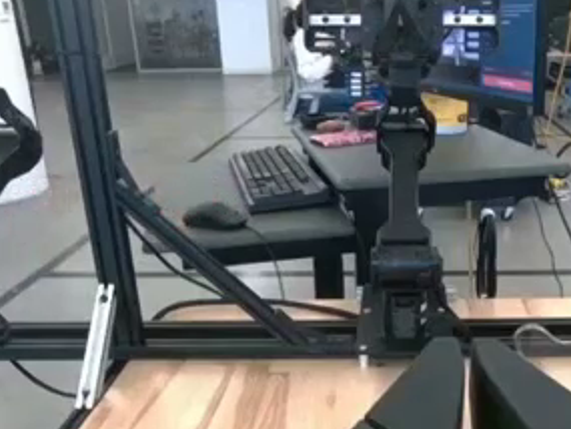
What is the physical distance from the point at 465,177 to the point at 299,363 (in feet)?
1.607

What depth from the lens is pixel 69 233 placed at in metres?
3.764

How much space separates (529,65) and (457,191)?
0.264 m

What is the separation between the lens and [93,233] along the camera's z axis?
0.826m

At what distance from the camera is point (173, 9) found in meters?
6.091

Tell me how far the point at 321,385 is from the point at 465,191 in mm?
513

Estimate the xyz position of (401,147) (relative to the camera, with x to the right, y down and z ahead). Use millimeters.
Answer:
(164, -93, 906)

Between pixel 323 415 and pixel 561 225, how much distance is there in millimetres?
3301

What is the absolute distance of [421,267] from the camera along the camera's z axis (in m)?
0.788

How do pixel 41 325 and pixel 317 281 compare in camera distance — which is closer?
pixel 41 325

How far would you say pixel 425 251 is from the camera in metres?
0.798

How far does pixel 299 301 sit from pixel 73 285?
2.313m

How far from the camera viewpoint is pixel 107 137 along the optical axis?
0.802 meters

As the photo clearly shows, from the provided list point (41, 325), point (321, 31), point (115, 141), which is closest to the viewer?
point (321, 31)

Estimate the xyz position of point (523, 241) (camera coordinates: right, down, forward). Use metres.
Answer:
(1.286, 0.144, 3.365)

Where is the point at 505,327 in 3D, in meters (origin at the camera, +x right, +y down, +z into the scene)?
(0.298, 0.153, 0.841)

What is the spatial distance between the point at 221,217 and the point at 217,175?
34.7cm

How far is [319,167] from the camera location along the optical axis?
4.178ft

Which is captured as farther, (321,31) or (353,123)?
(353,123)

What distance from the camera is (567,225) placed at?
3539 mm

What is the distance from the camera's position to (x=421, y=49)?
1.914 feet

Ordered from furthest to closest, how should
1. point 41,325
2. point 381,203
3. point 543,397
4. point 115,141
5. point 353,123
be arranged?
point 353,123, point 381,203, point 41,325, point 115,141, point 543,397
